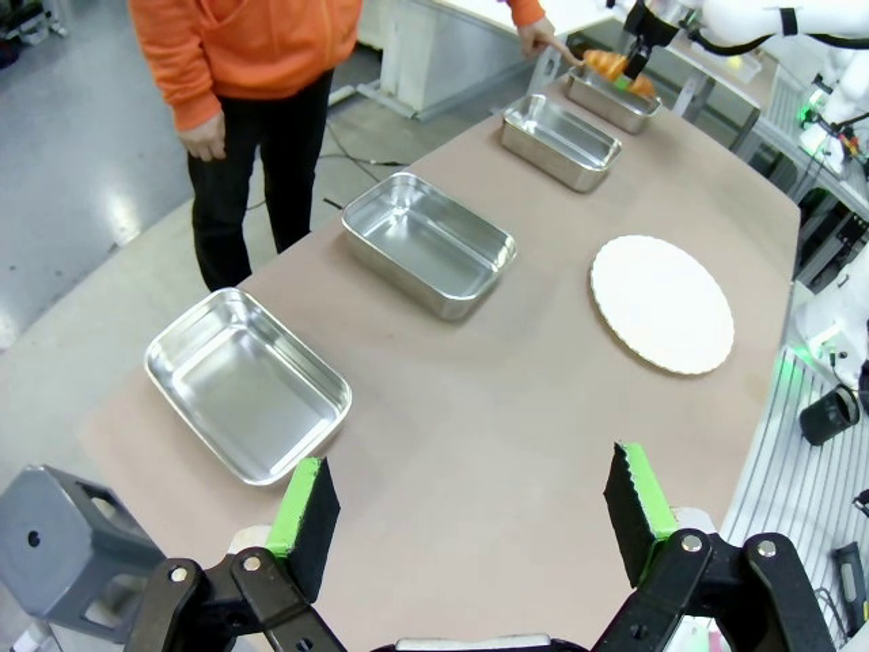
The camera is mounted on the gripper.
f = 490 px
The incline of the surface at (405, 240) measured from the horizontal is 3 deg.
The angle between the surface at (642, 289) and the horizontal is 1 deg.
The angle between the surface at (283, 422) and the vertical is 89 deg.
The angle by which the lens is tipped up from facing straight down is 34 deg.
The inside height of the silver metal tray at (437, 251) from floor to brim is 49 millimetres.
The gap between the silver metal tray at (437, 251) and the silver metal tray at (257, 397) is 125 millimetres.
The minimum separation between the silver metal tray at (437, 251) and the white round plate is 112 millimetres.
